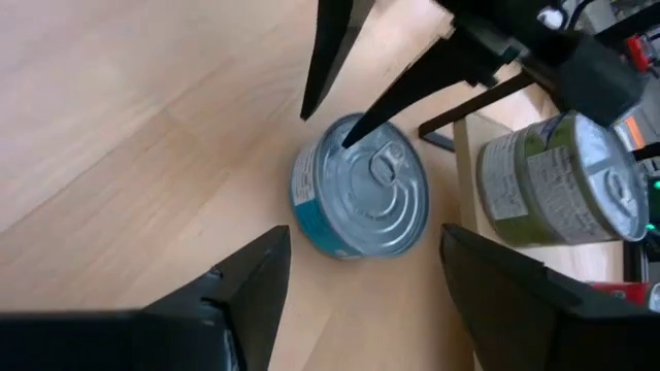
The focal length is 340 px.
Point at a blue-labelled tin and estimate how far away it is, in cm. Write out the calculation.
Position in the image: (358, 184)
Endpoints: (354, 114), (363, 255)
Apparent size = √((363 − 354)² + (255 − 114)²) = 141 px
True size ≈ 8.0 cm
Depth = focal length × true size / apparent size = 340 × 8.0 / 141 = 19.3 cm
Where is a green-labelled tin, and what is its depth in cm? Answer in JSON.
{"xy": [562, 191], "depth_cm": 18.9}
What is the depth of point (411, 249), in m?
0.242
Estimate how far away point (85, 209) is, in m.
0.138
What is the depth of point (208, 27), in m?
0.192
